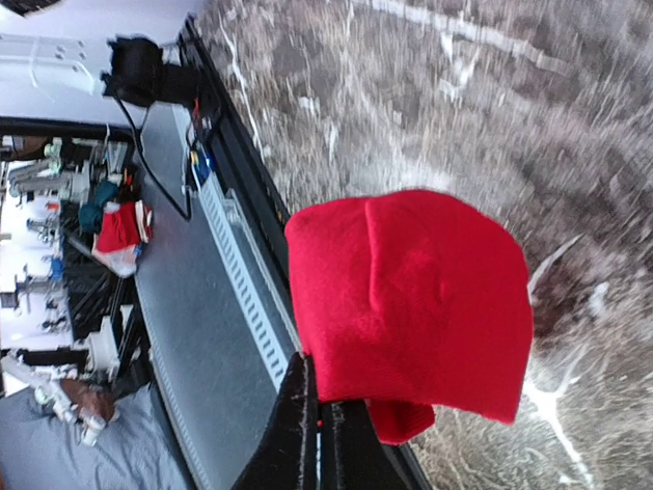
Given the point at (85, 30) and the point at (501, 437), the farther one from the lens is the point at (85, 30).
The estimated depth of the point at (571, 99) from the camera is 0.159 m.
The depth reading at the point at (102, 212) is 0.625 m.
